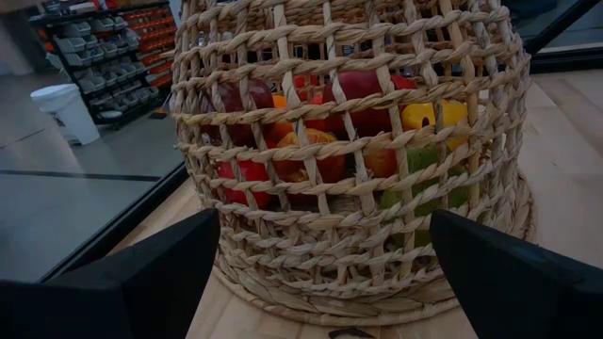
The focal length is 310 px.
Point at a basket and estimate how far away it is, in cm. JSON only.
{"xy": [349, 254], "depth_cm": 20.1}
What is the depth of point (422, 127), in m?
0.184
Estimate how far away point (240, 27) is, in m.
0.189
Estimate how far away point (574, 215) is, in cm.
27.9
